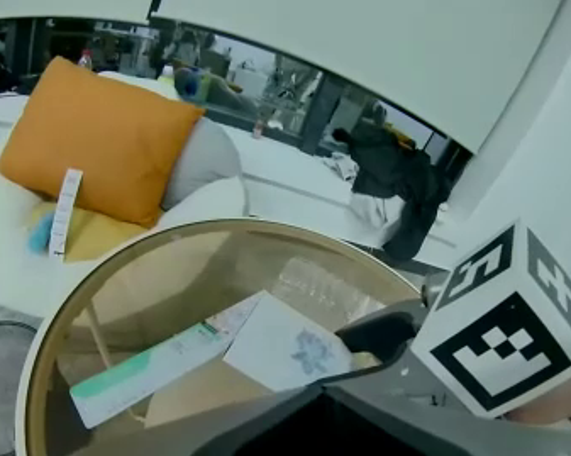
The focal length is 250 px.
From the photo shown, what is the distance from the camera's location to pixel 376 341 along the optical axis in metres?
0.219

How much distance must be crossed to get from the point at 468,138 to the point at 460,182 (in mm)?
272

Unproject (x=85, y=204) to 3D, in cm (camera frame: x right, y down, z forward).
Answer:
(-54.6, -7.6, 62.8)

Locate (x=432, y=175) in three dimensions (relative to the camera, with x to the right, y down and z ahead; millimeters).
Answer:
(696, -269, 1104)

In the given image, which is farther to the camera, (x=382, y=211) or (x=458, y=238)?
(x=458, y=238)

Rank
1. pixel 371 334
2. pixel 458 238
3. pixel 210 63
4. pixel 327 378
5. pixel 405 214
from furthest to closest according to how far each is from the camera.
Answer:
1. pixel 210 63
2. pixel 458 238
3. pixel 405 214
4. pixel 371 334
5. pixel 327 378

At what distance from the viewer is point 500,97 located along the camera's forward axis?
104.3 cm

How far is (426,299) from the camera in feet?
0.497

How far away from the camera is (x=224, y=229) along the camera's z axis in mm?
448

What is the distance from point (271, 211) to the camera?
46.34 inches

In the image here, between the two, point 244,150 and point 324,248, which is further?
point 244,150

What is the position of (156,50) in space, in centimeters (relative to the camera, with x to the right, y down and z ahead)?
(-77.0, -104.9, 132.4)

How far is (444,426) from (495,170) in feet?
5.078

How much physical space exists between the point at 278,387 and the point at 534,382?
0.172 m

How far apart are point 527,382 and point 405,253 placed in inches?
50.53

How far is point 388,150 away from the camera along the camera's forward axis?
1.164m

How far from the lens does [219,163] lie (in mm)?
774

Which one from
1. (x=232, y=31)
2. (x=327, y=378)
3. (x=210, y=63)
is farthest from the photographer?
(x=210, y=63)

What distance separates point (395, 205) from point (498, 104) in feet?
2.884

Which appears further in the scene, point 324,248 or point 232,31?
point 232,31

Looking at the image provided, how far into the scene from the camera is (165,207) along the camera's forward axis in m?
0.772

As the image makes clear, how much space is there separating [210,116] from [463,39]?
125.8cm

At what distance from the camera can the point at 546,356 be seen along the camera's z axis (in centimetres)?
6.7
